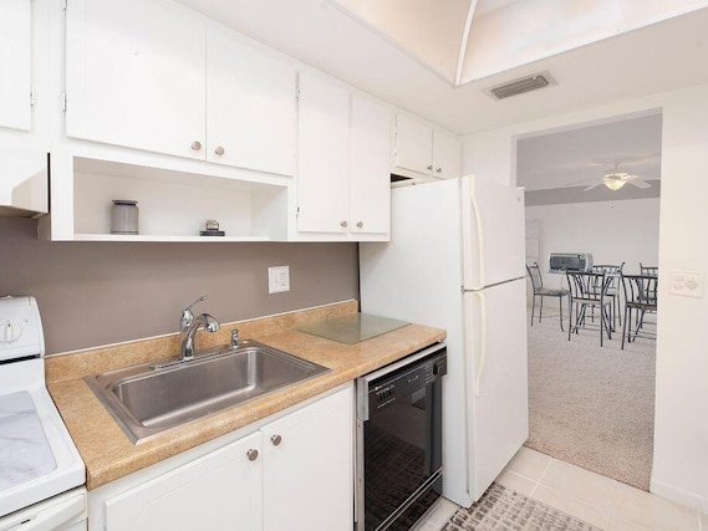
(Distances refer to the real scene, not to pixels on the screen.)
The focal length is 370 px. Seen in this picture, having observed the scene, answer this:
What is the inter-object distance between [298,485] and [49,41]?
1.46 metres

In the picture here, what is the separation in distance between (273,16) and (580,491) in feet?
8.69

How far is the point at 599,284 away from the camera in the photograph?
19.4 ft

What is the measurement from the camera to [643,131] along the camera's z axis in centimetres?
350

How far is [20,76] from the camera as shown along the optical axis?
92cm

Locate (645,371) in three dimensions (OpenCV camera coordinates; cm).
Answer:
(296, 108, 383)

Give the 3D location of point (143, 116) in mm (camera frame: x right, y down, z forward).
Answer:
(-649, -460, 1129)

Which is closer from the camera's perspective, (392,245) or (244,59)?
(244,59)

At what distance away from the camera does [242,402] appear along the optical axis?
1.10m

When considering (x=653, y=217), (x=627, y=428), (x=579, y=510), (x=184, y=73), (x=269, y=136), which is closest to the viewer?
(x=184, y=73)

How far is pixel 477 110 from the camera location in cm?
222

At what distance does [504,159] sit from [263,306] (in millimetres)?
1899

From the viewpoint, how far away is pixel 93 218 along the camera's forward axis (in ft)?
4.32

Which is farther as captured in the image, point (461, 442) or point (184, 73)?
point (461, 442)

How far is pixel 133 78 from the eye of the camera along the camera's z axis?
1.11 m

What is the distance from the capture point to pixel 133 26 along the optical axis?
1109mm

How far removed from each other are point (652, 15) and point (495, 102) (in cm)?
80

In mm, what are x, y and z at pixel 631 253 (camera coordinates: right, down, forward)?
(4802, -214, 6517)

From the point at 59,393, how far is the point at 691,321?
269cm

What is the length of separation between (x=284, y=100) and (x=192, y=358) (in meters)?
1.11

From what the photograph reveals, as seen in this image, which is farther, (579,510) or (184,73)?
(579,510)

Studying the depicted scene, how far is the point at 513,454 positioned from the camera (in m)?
2.20

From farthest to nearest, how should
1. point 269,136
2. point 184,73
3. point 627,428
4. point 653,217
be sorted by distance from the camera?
point 653,217 → point 627,428 → point 269,136 → point 184,73
